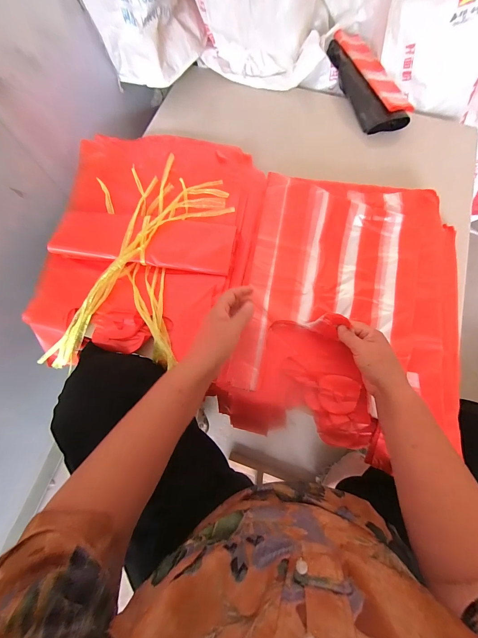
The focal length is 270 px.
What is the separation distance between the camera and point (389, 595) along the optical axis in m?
0.220

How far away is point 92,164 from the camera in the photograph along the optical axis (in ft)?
1.965

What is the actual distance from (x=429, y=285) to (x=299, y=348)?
291mm

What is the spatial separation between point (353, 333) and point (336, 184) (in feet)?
1.050

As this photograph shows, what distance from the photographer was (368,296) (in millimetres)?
522

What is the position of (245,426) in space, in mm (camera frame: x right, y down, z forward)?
(13, 197, 493)

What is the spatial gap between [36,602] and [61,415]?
9.60 inches

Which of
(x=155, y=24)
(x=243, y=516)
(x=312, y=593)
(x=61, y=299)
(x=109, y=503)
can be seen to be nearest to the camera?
(x=312, y=593)

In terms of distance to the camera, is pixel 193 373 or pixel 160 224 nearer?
pixel 193 373

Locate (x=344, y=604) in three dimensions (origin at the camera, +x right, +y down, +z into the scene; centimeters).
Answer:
(7.9, 21.4, 20.2)

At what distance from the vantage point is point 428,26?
24.50 inches

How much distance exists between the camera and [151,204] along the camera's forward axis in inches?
23.18

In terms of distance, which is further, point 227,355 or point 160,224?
point 160,224

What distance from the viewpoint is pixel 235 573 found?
0.238 m

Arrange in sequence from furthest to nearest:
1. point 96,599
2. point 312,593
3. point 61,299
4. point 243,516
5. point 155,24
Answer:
point 155,24 > point 61,299 > point 243,516 > point 96,599 > point 312,593

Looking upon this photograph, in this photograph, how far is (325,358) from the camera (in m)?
0.467

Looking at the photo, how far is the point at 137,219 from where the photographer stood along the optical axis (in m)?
0.560

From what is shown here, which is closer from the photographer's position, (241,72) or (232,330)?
(232,330)

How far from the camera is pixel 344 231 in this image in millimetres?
536

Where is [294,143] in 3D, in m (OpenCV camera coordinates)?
(0.139, -0.438, 0.678)

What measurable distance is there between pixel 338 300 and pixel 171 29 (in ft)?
2.362

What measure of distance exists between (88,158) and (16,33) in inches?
7.80

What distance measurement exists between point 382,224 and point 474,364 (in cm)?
85.2
